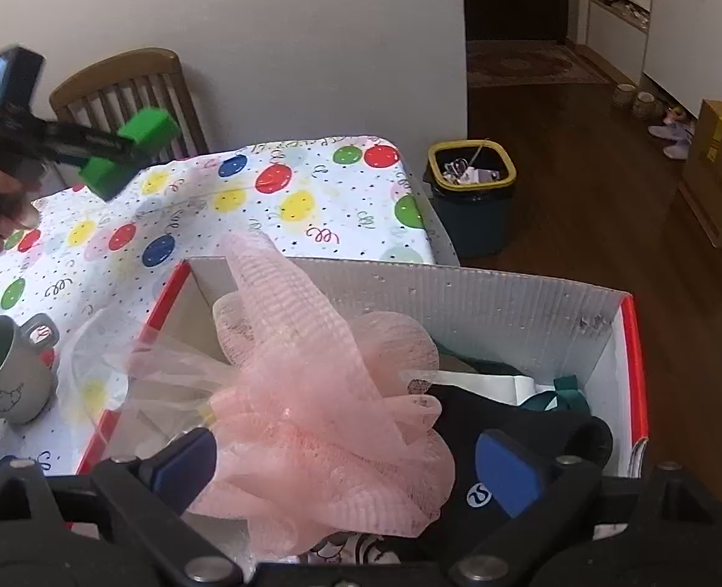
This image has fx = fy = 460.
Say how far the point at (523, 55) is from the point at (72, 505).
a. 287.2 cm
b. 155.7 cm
a.

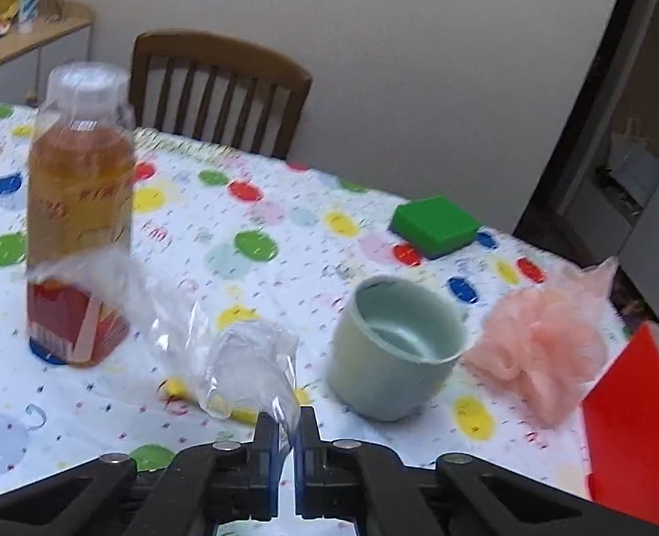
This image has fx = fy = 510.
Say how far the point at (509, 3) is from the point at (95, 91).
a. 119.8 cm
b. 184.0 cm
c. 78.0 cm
a.

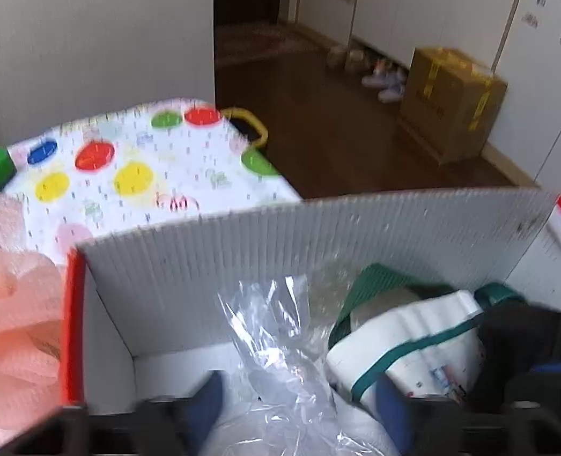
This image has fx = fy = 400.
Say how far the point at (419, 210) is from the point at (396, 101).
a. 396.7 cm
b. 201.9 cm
b.

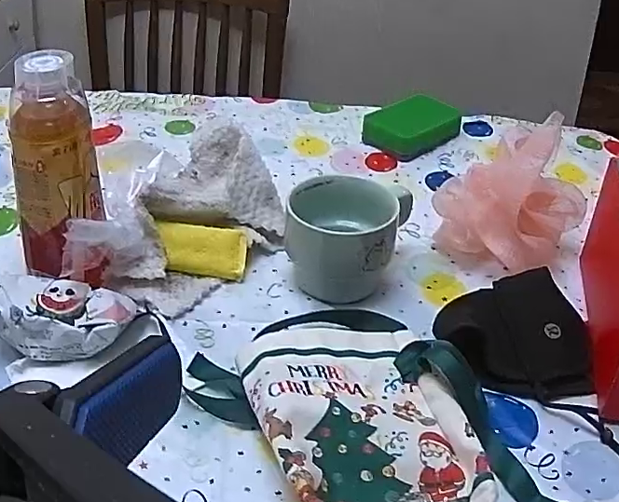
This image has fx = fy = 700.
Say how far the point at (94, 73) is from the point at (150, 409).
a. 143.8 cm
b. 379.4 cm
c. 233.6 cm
a.

